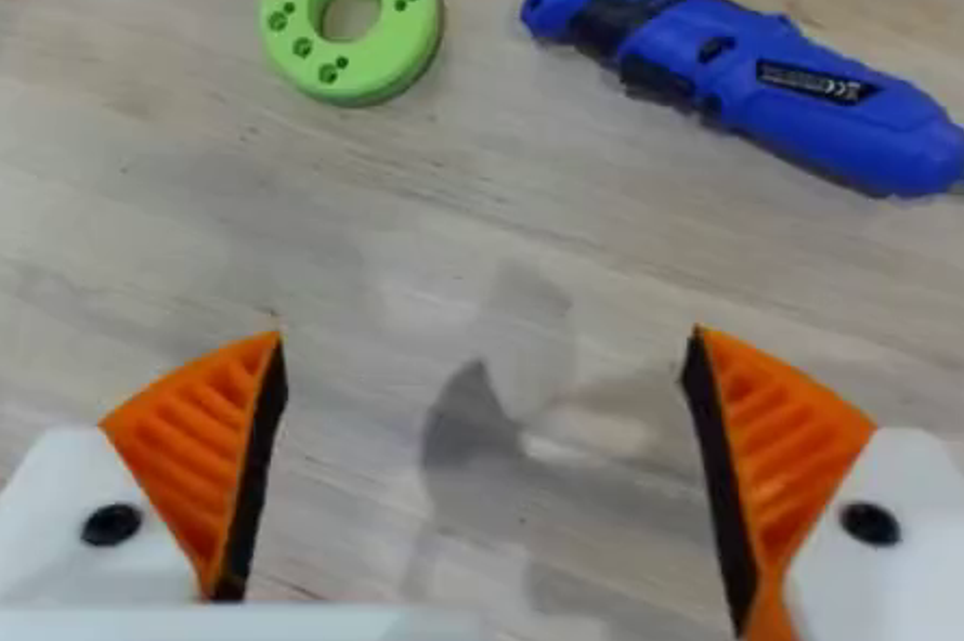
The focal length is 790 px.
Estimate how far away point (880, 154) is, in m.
0.338
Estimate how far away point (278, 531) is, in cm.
39.4
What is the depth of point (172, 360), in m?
0.409
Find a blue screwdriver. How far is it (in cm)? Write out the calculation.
Position in the image: (709, 55)
Endpoints: (749, 137), (797, 28)
Size in the image = sqrt((797 - 749)^2 + (137 - 28)^2) = 119 px
Actual size: about 5.0 cm
Distance from the camera = focal length * actual size / size in the image = 790 * 5.0 / 119 = 33.2 cm
